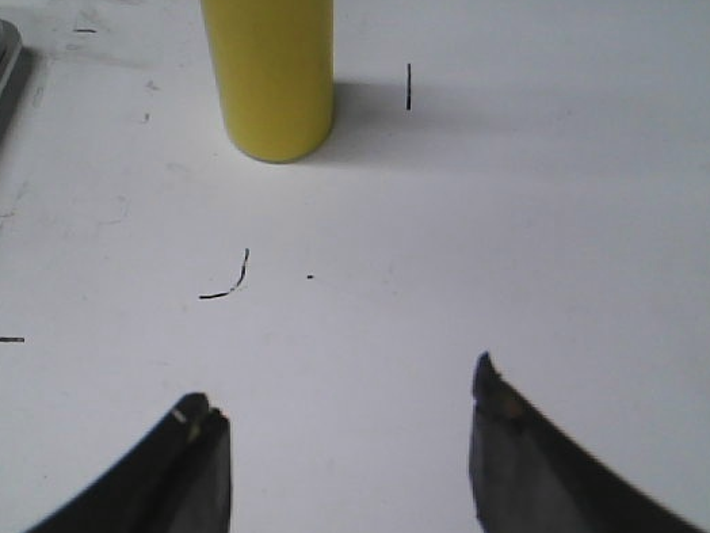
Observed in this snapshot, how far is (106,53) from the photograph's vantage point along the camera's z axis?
1.357ft

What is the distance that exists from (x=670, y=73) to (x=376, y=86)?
0.599 ft

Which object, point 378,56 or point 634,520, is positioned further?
point 378,56

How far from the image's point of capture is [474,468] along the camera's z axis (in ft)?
0.371

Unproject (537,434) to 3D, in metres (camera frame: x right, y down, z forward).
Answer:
(0.025, 0.023, 0.093)

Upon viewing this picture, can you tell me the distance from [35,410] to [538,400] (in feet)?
0.755

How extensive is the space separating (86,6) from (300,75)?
204 millimetres

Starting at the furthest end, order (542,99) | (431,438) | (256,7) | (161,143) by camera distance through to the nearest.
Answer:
(542,99), (161,143), (431,438), (256,7)

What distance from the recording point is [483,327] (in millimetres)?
331

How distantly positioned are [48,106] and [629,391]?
1.155ft

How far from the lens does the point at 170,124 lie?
0.388m

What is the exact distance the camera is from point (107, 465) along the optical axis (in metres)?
0.292

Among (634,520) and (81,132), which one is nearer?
(634,520)

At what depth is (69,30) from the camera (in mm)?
422

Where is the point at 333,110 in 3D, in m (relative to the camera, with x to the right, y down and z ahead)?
(-0.013, -0.093, 0.397)

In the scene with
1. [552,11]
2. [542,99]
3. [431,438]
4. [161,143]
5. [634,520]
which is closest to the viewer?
[634,520]

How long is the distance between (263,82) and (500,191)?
143 mm

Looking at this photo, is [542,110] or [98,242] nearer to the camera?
[98,242]

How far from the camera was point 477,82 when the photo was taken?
41.3cm

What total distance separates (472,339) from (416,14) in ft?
0.762

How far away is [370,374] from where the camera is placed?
0.317 metres

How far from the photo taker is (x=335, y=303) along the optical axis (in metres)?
0.335

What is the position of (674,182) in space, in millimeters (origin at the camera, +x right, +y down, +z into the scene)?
(177, -47, 379)
